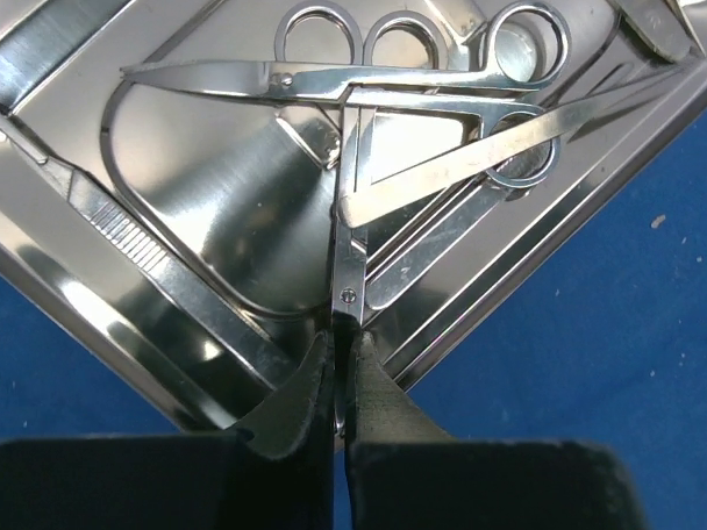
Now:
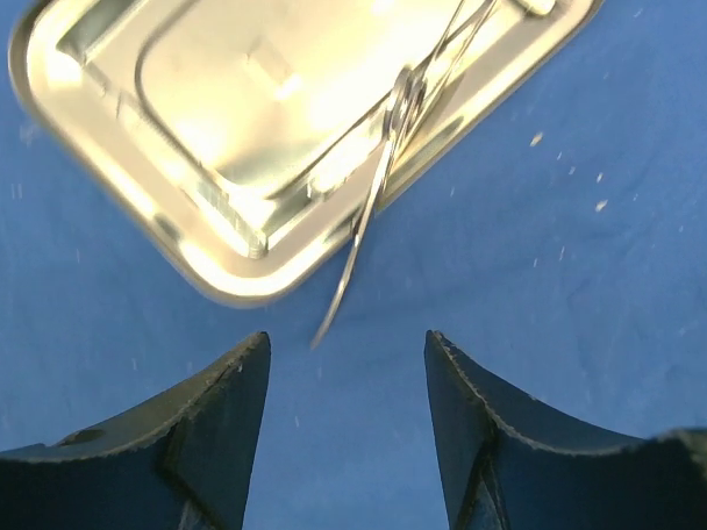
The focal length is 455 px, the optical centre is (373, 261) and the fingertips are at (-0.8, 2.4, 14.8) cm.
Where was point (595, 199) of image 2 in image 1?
out of view
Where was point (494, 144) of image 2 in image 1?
[609, 231]
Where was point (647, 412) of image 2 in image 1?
out of view
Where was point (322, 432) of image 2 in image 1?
out of view
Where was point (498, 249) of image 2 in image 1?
[612, 363]
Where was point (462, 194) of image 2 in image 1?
[569, 296]
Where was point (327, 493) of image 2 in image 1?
out of view
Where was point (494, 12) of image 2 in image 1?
[612, 50]
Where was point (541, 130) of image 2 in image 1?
[664, 210]
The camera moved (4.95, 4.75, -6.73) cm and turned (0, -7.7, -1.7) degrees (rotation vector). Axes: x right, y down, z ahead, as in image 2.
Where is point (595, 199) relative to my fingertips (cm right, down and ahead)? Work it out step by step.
Match in image 1: out of view, so can't triangulate
Depth by eye ≈ 22.1 cm
Right of the camera = (x - centre x) · depth / focal length = (595 - 373) · 22.1 / 455 = 10.8 cm
Down from the camera = (y - centre y) · depth / focal length = (199 - 261) · 22.1 / 455 = -3.0 cm
From the fingertips = (right, down, depth) - fingertips = (10.8, -3.0, 22.1) - (-0.8, 2.4, 14.8) = (11.6, -5.4, 7.3) cm
Between the fingers? no
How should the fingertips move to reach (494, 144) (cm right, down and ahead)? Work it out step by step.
Match in image 1: (609, 231)
Lens distortion: small
With the camera's turn undone = (609, 231) rotated by (0, 7.7, 1.7) degrees = (694, 237)
Disparity in x = 694 - 494 = 200 px
Pixels from centre = 694 - 373 = 321 px
Depth = (focal length · move right - pixels from centre · move ahead) / disparity = (455 · 4.95 - 321 · (-6.73)) / 200 = (2252.25 - (-2160.33)) / 200 = 4412.58 / 200 = 22.1 cm
Right of the camera = (x - centre x) · depth / focal length = (494 - 373) · 22.1 / 455 = 5.9 cm
Down from the camera = (y - centre y) · depth / focal length = (144 - 261) · 22.1 / 455 = -5.7 cm
From the fingertips = (right, down, depth) - fingertips = (5.9, -5.7, 22.1) - (-0.8, 2.4, 14.8) = (6.7, -8.1, 7.3) cm
Between the fingers? no
